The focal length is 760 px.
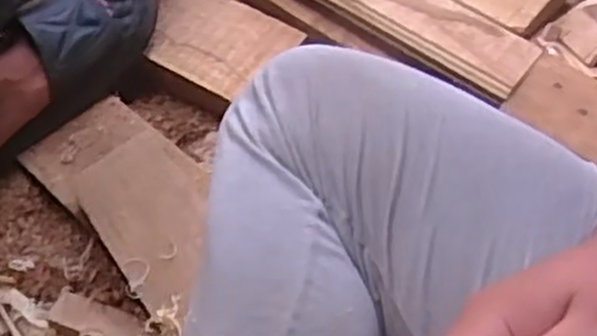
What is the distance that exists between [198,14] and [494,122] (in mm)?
384

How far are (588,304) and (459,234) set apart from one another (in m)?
0.239

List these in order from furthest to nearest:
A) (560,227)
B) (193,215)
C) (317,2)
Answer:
(317,2) → (193,215) → (560,227)

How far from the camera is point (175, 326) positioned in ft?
2.179

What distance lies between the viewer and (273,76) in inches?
25.18

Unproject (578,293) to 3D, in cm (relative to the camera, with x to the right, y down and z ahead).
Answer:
(11.4, 5.1, 31.1)

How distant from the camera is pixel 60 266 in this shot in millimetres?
761

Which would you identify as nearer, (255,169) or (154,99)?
(255,169)

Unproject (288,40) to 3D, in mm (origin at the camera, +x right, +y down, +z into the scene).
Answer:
(-11, -141, 830)

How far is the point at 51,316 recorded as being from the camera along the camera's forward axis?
0.737 m

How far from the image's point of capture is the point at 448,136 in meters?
0.580

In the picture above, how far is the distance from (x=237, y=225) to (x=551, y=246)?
22.5 centimetres

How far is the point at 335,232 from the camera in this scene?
571 millimetres

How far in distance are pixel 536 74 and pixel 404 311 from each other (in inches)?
11.75

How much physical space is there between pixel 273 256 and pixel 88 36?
37.9cm

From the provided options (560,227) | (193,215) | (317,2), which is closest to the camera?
(560,227)

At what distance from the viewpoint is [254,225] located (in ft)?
1.843

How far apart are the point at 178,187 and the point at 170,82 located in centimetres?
15.7

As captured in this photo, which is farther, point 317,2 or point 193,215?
point 317,2

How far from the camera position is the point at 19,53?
2.537 feet

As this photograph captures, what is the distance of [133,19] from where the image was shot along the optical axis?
2.688ft

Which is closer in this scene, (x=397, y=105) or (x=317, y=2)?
(x=397, y=105)

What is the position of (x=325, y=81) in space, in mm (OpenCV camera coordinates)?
(22, -71, 619)
